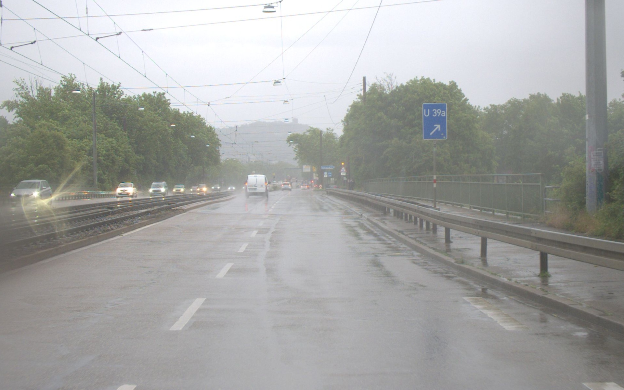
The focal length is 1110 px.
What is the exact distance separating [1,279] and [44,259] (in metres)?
3.36

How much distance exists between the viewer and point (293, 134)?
27.7 meters

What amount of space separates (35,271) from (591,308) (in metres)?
9.07

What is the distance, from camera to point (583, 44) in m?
26.9

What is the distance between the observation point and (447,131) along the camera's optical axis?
27.6 m

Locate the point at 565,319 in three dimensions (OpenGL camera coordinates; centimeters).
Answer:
(279, -139, -1213)

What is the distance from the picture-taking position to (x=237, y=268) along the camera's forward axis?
18.4 meters

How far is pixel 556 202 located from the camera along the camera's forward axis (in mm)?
30212

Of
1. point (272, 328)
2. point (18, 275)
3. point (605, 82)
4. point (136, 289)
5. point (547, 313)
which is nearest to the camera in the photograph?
point (272, 328)

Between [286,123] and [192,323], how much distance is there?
16.5 metres

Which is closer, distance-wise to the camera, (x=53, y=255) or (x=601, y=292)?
(x=601, y=292)

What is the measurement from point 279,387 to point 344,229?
19824 mm

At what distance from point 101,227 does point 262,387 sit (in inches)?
906

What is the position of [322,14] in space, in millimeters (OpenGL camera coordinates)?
(315, 4346, -27554)

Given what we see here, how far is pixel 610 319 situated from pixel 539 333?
0.95m

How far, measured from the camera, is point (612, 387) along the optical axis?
8.04 meters

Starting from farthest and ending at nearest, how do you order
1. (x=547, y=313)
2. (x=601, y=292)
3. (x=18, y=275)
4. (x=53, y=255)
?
(x=53, y=255) → (x=18, y=275) → (x=601, y=292) → (x=547, y=313)

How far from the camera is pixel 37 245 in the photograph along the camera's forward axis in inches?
911

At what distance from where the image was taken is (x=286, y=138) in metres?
27.8

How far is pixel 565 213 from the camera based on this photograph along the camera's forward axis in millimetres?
28451

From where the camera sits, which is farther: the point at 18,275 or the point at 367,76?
the point at 367,76

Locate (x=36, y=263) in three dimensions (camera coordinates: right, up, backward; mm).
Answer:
(-4701, -1233, -19127)

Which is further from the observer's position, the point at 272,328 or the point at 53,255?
the point at 53,255
